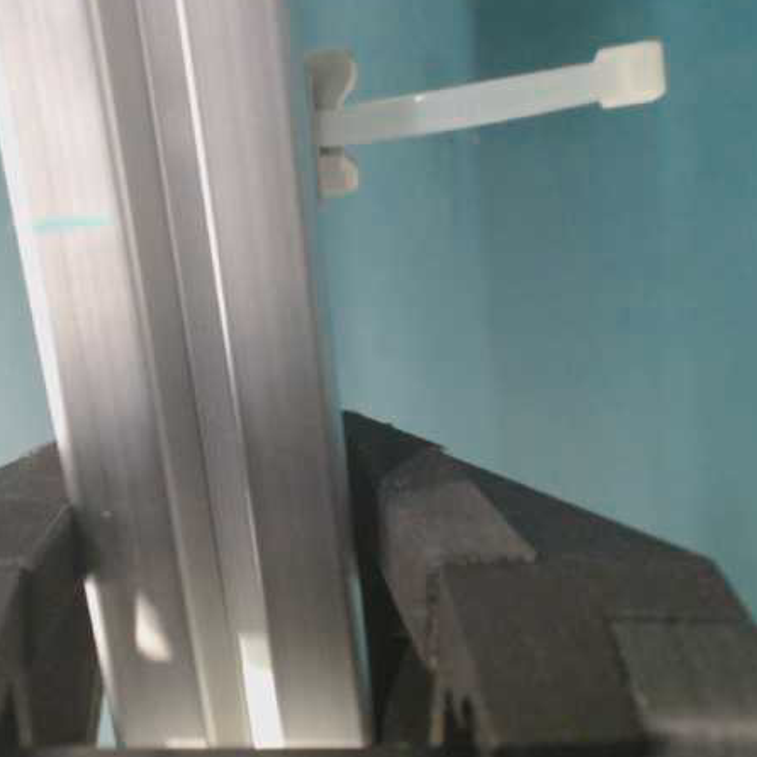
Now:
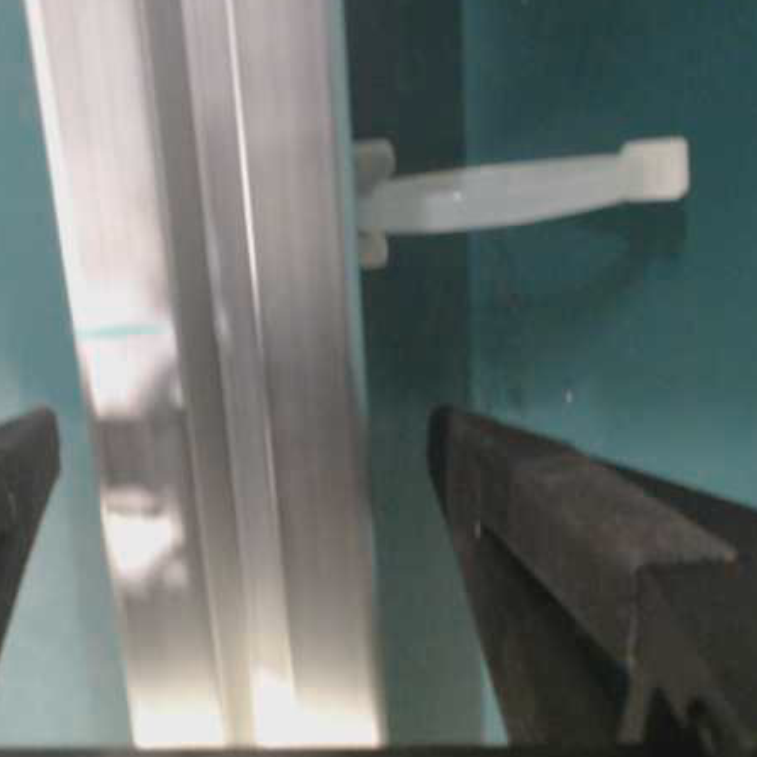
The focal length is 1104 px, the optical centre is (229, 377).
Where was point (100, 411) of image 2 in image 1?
moved
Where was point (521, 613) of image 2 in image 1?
on the gripper
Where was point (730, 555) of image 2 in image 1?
on the gripper
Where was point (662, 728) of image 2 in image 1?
on the gripper
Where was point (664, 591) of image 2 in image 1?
on the gripper
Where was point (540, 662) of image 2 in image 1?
on the gripper
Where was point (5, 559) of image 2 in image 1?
on the gripper
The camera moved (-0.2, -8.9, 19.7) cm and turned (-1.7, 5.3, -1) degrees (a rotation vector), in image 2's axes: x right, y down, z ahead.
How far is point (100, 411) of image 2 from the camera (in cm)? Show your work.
Match in image 1: it moved, so can't triangulate
Depth ≈ 12.2 cm
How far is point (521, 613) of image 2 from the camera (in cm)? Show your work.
Match in image 1: it moves with the camera, so can't triangulate
Depth ≈ 12.5 cm
